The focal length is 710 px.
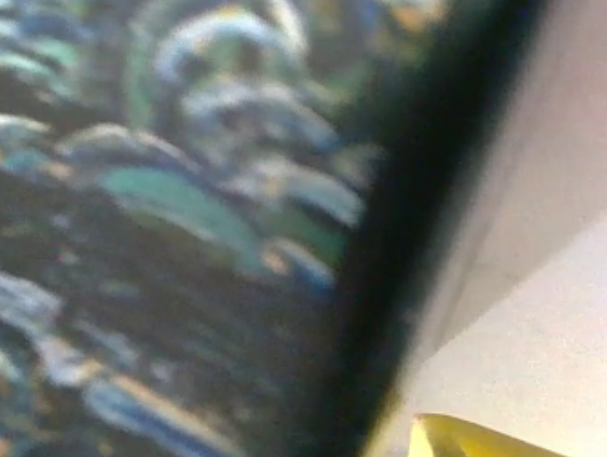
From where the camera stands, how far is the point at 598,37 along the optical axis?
4.11 inches

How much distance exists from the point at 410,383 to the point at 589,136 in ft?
0.15

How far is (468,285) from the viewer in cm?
11.1

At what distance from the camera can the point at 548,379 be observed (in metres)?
0.11

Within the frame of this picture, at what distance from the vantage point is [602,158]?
105mm

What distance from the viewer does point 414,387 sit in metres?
0.11

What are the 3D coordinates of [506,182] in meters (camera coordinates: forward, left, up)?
(0.109, -0.031, 0.007)

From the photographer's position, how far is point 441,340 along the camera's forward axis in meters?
0.11

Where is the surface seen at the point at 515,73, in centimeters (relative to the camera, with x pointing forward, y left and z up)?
(10.7, -3.2, 2.3)

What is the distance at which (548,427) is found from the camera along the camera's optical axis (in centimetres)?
10.8

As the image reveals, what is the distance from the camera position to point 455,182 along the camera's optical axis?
11.0 centimetres

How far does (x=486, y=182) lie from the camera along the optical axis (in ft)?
0.36

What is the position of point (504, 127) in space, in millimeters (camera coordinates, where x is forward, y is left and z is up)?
(109, -31, 15)
